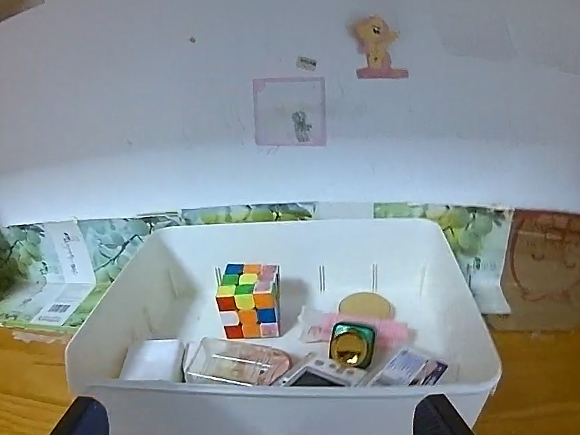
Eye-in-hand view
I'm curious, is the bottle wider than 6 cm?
No
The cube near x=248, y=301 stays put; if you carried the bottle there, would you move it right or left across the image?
Left
